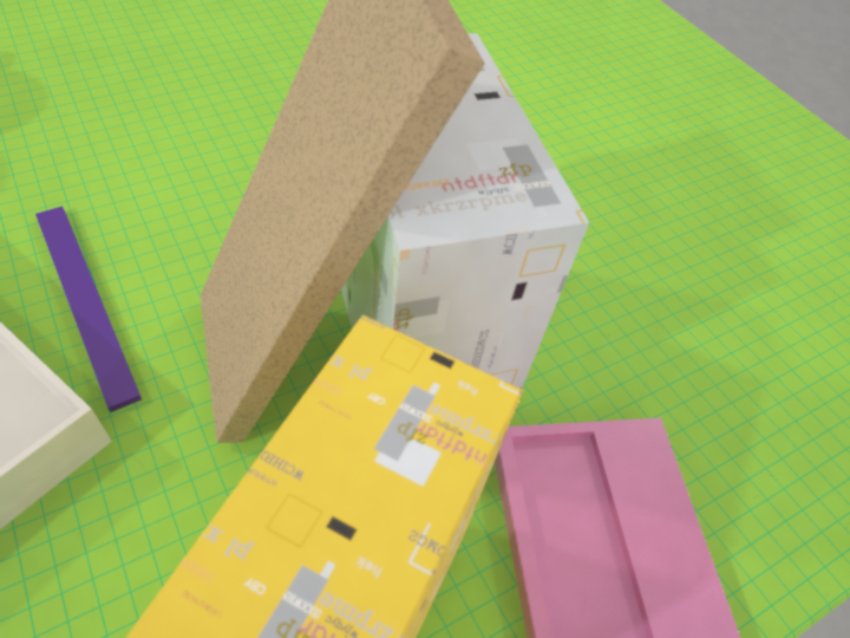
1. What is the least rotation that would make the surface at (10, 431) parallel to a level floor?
Around 0°.
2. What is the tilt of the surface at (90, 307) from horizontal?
Around 0°.
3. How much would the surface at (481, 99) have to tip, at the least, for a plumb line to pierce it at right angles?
Around 0°.
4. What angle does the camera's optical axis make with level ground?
Around 53°.
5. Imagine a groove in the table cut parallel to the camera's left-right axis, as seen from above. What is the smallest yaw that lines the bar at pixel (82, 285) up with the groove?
Around 59°.
